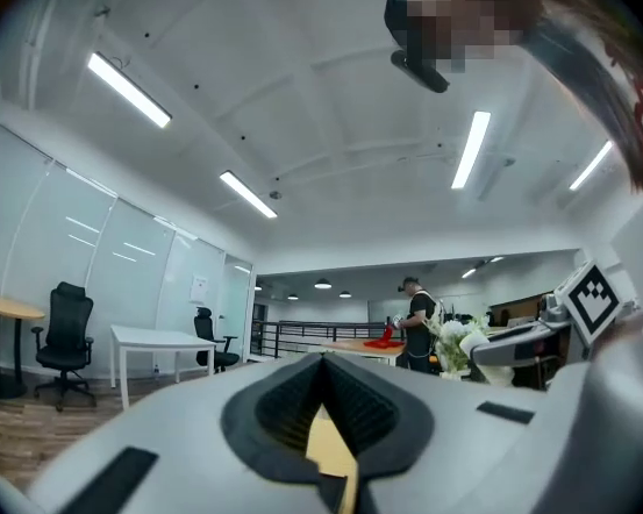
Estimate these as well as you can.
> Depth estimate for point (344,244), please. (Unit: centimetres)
356.1
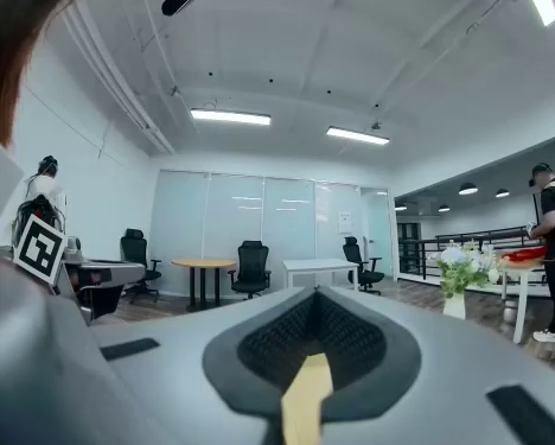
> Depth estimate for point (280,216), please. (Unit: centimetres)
344.3
